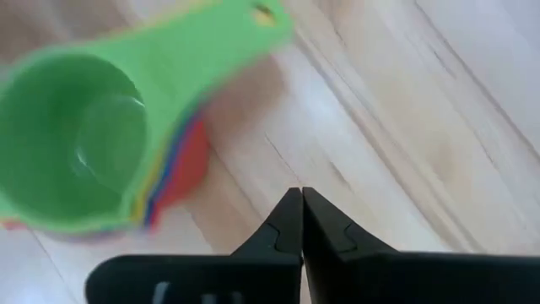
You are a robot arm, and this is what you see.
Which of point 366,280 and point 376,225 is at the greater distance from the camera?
point 376,225

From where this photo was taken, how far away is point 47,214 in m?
0.108

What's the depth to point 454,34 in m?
0.161

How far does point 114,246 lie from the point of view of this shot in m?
0.168

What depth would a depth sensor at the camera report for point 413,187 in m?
0.158

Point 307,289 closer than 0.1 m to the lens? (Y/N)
N

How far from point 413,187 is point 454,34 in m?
0.094

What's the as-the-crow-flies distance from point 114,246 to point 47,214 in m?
0.069

